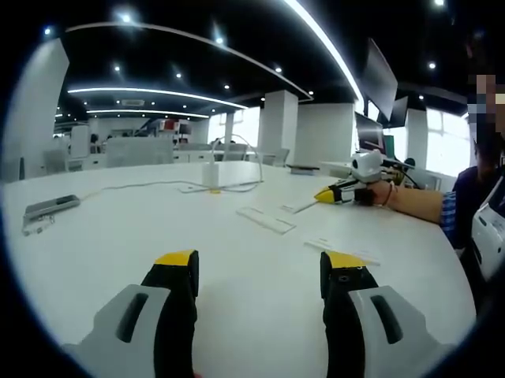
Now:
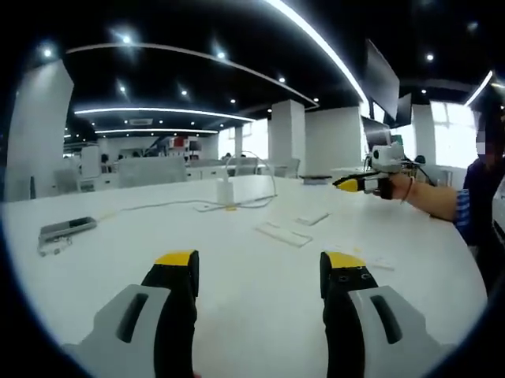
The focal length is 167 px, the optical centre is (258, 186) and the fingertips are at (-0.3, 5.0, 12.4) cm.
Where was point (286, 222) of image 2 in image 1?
[271, 209]
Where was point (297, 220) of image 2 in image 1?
[282, 207]
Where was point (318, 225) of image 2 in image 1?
[303, 213]
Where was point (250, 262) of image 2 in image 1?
[231, 247]
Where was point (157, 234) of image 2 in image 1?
[140, 214]
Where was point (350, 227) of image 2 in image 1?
[336, 219]
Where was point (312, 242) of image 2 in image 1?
[295, 229]
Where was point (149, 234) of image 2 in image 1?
[132, 213]
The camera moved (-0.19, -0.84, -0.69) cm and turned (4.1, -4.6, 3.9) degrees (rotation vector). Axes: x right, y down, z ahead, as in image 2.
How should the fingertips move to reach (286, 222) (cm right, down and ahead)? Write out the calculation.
Same point in image 1: (271, 209)
Lens distortion: small
With the camera's turn undone = (271, 209) rotated by (-4.1, 4.6, -3.9) degrees = (287, 220)
Parallax in y = 220 - 222 = -2 px, too small to triangulate
Depth ~ 33.9 cm
Right of the camera ~ 6.0 cm
Down from the camera ~ 7.4 cm
From the fingertips = (right, down, depth) - fingertips = (6.0, 7.4, 33.9) - (-0.3, 5.0, 12.4) = (6.3, 2.4, 21.5) cm
Between the fingers? no
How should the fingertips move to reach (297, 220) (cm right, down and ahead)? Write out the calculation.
Same point in image 1: (282, 207)
Lens distortion: small
With the camera's turn undone = (282, 207) rotated by (-4.1, 4.6, -3.9) degrees = (298, 217)
Parallax in y = 217 - 220 = -3 px, too small to triangulate
Depth ~ 34.8 cm
Right of the camera ~ 8.6 cm
Down from the camera ~ 7.2 cm
From the fingertips = (right, down, depth) - fingertips = (8.6, 7.2, 34.8) - (-0.3, 5.0, 12.4) = (8.9, 2.2, 22.4) cm
Between the fingers? no
